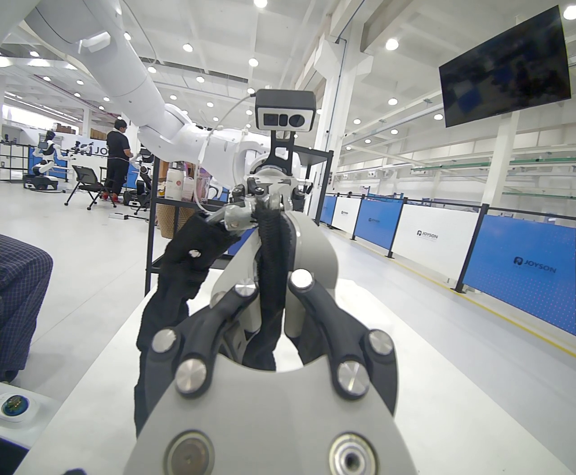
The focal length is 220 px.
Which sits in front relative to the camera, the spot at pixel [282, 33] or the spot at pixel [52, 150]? The spot at pixel [282, 33]
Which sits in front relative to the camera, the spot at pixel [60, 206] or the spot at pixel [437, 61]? The spot at pixel [437, 61]
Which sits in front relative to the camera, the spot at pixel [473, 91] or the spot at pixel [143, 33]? The spot at pixel [473, 91]
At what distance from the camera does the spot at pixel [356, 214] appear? 4.44 metres
